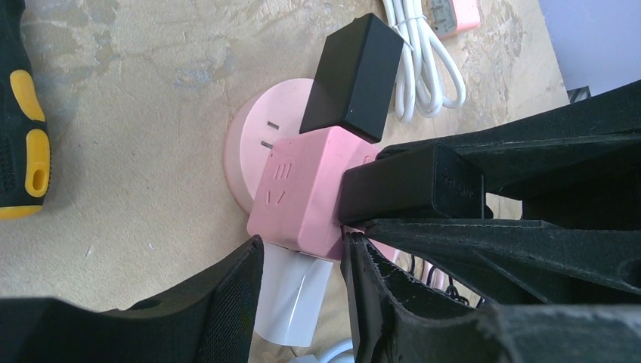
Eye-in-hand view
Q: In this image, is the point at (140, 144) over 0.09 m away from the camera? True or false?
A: true
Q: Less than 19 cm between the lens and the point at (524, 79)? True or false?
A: false
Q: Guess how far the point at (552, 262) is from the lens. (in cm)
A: roughly 9.3 cm
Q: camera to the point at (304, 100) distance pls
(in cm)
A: roughly 20.0 cm
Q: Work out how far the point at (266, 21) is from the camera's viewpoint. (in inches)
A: roughly 8.8 in
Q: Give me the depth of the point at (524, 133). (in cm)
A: roughly 11.1 cm
